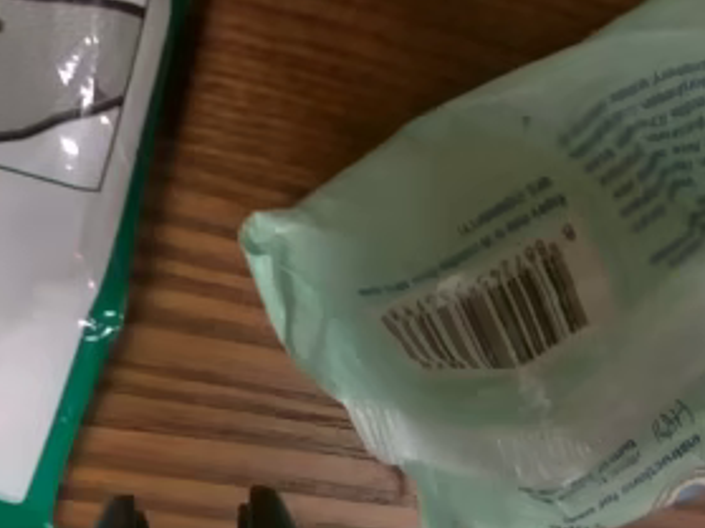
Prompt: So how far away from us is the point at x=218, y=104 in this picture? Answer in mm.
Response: Maybe 119 millimeters.

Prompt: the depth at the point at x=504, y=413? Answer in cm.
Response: About 11.5 centimeters.

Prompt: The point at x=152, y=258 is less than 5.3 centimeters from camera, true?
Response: no

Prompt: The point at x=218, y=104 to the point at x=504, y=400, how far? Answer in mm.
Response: Looks like 57 millimeters.

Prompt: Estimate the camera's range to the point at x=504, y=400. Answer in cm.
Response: 11.4 centimeters.

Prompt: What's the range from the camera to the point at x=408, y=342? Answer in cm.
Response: Around 10.9 centimeters.

